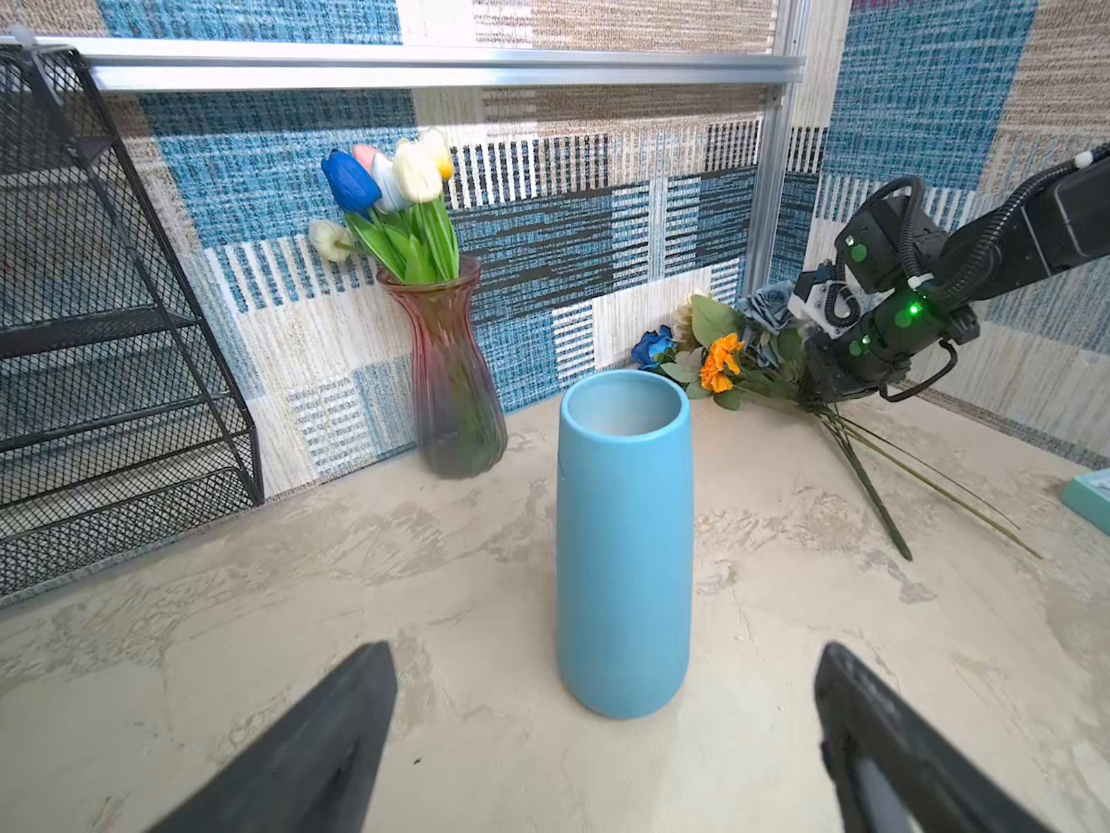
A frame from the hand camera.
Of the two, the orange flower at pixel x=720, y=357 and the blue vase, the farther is the orange flower.
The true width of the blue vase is 79 millimeters.
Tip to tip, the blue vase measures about 220 millimeters.
